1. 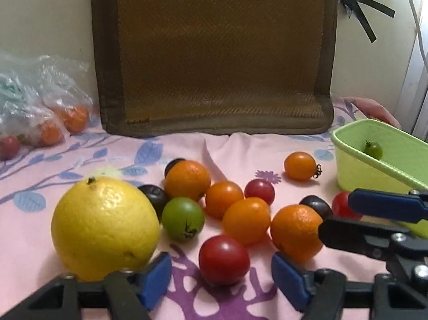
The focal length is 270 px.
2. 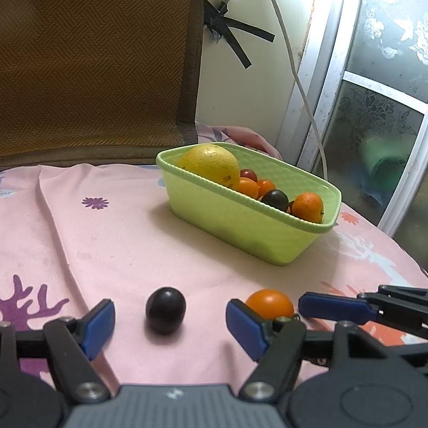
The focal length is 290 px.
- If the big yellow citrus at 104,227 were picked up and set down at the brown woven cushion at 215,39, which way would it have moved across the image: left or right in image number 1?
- right
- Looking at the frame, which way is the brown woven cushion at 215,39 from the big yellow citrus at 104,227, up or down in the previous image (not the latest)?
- up
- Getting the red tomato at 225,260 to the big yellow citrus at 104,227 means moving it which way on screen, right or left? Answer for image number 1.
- left
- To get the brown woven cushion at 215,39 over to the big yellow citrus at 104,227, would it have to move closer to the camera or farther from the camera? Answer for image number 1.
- closer
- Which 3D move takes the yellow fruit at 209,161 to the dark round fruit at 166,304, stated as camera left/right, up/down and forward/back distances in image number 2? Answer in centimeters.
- left: 3.5 centimeters / down: 10.4 centimeters / back: 10.0 centimeters
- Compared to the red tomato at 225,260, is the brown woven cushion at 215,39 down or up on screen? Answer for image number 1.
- up
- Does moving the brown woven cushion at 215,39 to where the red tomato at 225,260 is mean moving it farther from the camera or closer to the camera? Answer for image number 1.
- closer
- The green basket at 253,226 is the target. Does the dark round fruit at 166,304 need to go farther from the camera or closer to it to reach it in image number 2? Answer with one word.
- farther
